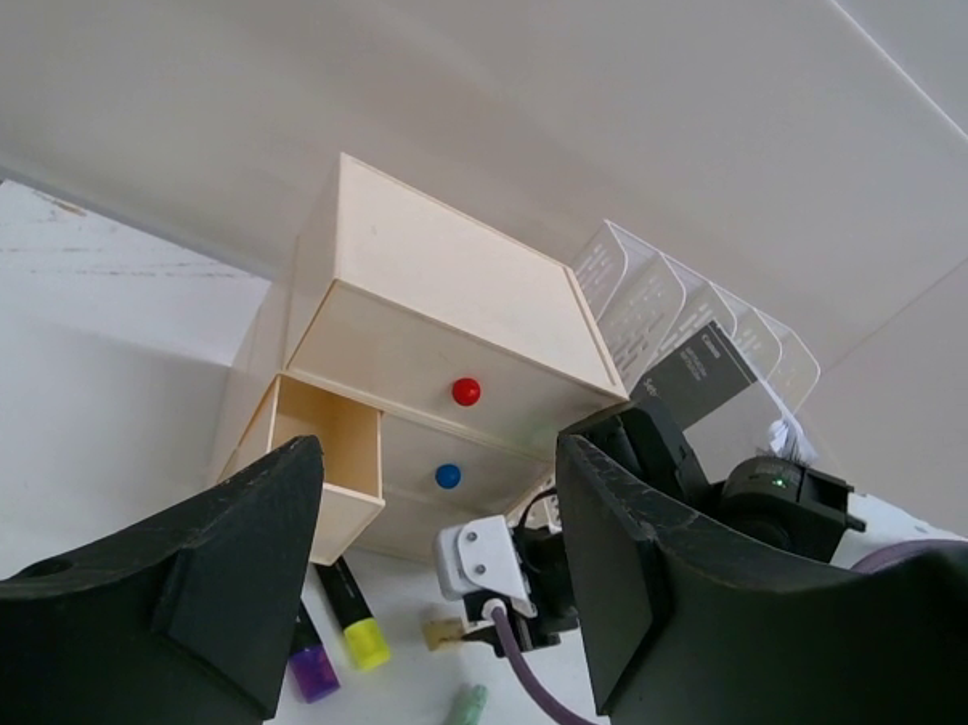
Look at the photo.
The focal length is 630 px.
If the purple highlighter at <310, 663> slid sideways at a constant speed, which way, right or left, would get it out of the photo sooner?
Left.

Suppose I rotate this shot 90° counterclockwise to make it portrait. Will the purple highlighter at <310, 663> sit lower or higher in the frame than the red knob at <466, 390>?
Lower.

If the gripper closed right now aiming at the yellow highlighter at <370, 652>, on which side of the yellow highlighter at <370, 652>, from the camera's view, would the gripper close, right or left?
Right.

